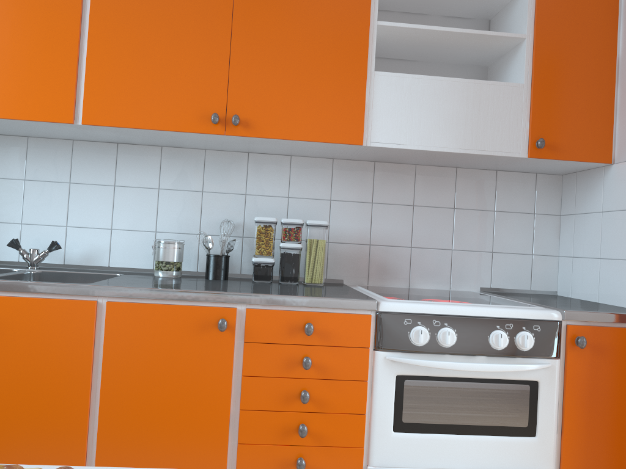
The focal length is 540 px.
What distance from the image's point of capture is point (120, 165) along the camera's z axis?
2325mm

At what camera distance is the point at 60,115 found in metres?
1.96

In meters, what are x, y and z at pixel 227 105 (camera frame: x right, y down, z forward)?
(-0.26, -0.45, 2.01)

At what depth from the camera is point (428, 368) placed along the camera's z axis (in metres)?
1.73

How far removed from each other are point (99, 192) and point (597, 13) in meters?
2.14

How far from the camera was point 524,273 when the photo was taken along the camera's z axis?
96.5 inches

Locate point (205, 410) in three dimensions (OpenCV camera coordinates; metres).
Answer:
(-0.28, 0.56, 1.67)

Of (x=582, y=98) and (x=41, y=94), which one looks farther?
(x=582, y=98)

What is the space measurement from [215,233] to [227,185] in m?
0.21

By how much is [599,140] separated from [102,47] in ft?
6.30

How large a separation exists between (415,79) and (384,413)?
4.01 ft

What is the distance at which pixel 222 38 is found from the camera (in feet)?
6.60

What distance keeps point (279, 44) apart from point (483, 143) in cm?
87

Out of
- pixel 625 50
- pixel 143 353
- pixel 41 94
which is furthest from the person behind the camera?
pixel 625 50

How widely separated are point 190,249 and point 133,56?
816 millimetres

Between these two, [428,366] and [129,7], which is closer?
[428,366]

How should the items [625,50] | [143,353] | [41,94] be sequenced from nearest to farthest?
[143,353], [41,94], [625,50]

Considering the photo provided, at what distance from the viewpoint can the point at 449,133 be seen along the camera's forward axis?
81.9 inches

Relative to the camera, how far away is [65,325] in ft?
5.40

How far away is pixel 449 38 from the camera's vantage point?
2164 mm

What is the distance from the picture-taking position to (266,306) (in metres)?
1.70

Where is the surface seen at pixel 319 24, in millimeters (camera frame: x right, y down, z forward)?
(85, -768, 2041)

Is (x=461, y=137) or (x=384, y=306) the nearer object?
(x=384, y=306)
